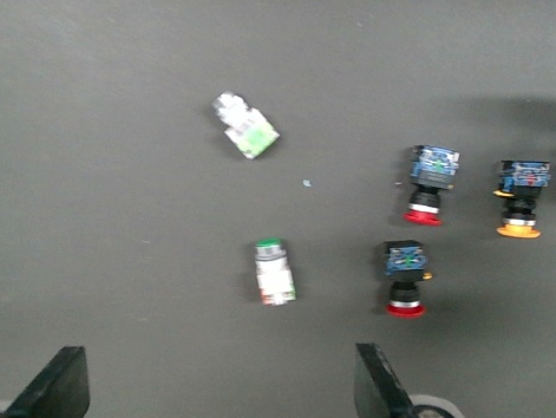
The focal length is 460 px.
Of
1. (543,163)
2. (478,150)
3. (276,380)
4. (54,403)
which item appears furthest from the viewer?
(276,380)

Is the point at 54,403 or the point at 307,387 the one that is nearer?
the point at 54,403

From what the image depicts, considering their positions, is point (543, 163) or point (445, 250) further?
point (445, 250)

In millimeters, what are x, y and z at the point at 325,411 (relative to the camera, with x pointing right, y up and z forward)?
(53, -230, 526)

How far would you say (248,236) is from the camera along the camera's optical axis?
48.1 centimetres

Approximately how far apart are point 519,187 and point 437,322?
169mm

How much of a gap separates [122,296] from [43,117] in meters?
0.20

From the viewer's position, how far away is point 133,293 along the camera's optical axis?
1.583ft

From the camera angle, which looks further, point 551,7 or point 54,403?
point 551,7

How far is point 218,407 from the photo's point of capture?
1.689 ft

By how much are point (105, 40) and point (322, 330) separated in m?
0.38

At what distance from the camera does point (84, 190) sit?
458mm

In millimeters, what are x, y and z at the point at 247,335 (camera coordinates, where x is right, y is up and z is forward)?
(-34, -139, 502)

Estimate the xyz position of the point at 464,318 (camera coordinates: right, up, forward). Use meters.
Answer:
(0.205, -0.120, 0.517)

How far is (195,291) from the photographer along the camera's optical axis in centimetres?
48.8

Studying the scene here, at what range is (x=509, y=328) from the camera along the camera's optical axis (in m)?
0.52

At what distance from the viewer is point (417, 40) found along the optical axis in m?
0.46

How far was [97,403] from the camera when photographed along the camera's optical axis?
50.2cm

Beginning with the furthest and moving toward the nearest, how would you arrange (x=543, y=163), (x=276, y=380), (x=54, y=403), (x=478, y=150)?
(x=276, y=380) > (x=478, y=150) > (x=543, y=163) > (x=54, y=403)

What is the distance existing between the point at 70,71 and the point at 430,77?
0.36 meters

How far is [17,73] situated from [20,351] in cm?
29.5

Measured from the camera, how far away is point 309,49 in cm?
45.1

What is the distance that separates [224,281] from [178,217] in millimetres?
84
